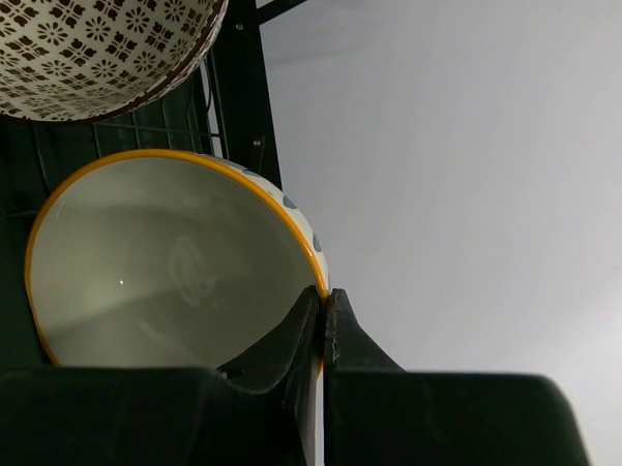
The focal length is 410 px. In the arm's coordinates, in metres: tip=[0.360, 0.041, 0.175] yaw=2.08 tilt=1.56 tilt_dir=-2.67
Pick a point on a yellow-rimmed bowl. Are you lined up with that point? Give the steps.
Yellow-rimmed bowl: at (154, 258)
Going straight down, the gripper lands at: (85, 316)
Offset right in the picture ~ -0.003 m
Offset up in the picture ~ 0.023 m
Picture right, in the arm's axes = (cos(yaw), sin(yaw)) = (cos(2.08), sin(2.08)) = (-0.487, 0.873)
Picture up, in the arm's axes = (-sin(yaw), cos(yaw)) = (-0.873, -0.487)
Move = offset right * picture right + offset up * picture up = -0.003 * (-0.487, 0.873) + 0.023 * (-0.873, -0.487) = (-0.019, -0.014) m
Goal = tip + move = (0.360, 0.041) + (-0.019, -0.014) = (0.341, 0.027) m
Length of the move = sqrt((-0.019)**2 + (-0.014)**2) = 0.024 m
Lined up (within 0.02 m)? 0.024 >= 0.02, so no
